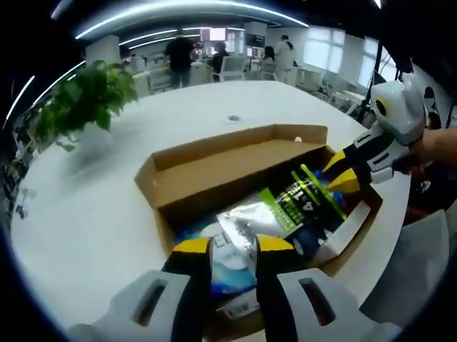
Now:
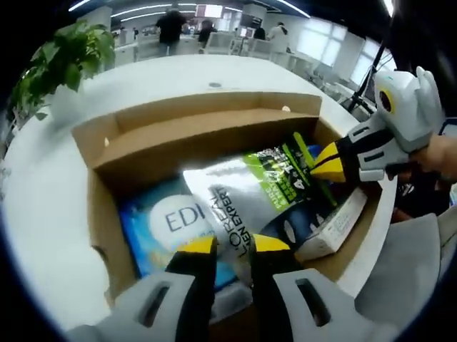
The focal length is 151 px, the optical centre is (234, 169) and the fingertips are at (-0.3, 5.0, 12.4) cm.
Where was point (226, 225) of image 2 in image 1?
[247, 246]
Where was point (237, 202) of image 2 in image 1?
[256, 229]
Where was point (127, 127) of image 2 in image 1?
[164, 167]
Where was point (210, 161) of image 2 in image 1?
[236, 196]
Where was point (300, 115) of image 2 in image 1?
[309, 148]
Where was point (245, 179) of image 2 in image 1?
[262, 210]
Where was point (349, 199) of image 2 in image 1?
[352, 213]
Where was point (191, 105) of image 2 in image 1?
[218, 145]
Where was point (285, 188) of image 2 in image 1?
[293, 214]
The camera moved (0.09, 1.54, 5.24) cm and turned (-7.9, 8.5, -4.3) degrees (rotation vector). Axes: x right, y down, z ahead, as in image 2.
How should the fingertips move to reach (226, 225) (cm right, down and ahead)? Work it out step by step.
Match in image 1: (247, 246)
Lens distortion: small
With the camera's turn undone = (247, 246) rotated by (7.9, -8.5, 4.3) degrees = (220, 221)
Parallax in x = 220 - 226 = -6 px, too small to triangulate
Estimated depth ≈ 12.4 cm
Right of the camera ≈ -0.7 cm
Down from the camera ≈ 4.8 cm
Offset = (right, down, depth) - fingertips = (-0.7, 4.8, 12.4) - (-0.3, 5.0, 12.4) = (-0.4, -0.2, 0.0) cm
Between the fingers? yes
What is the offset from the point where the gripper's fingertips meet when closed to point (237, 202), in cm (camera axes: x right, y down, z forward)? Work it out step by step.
Match in image 1: (256, 229)
Lens distortion: small
With the camera's turn undone = (256, 229) rotated by (7.9, -8.5, 4.3) degrees = (229, 206)
Parallax in x = 229 - 237 = -8 px, too small to triangulate
Estimated depth ≈ 13.5 cm
Right of the camera = (x - centre x) · depth / focal length = (237 - 234) · 13.5 / 151 = 0.3 cm
Down from the camera = (y - centre y) · depth / focal length = (202 - 169) · 13.5 / 151 = 3.0 cm
Offset = (right, down, depth) - fingertips = (0.3, 3.0, 13.5) - (-0.3, 5.0, 12.4) = (0.6, -2.0, 1.1) cm
Between the fingers? no
